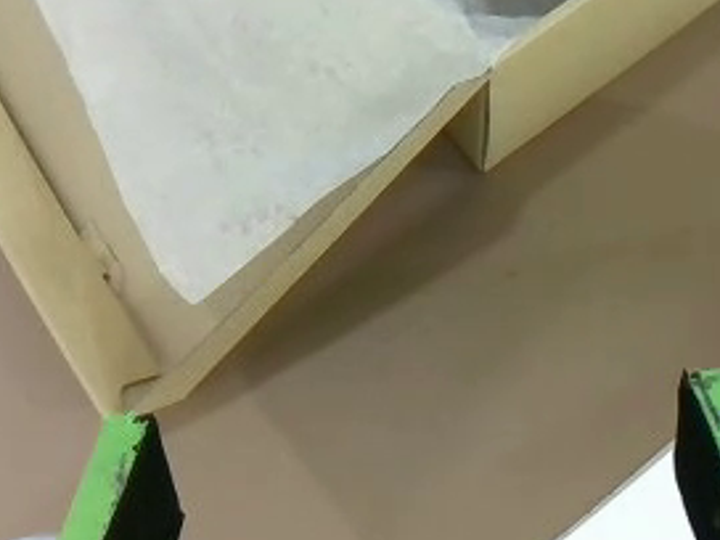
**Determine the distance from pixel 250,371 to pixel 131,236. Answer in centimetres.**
roughly 8.9 cm

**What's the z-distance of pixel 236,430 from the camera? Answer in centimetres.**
roughly 43.0 cm

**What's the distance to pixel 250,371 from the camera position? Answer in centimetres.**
roughly 43.6 cm

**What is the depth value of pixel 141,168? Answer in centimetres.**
roughly 42.5 cm

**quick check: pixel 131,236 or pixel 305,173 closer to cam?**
pixel 305,173

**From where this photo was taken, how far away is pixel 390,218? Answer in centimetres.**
roughly 44.7 cm

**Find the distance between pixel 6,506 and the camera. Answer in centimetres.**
roughly 43.1 cm

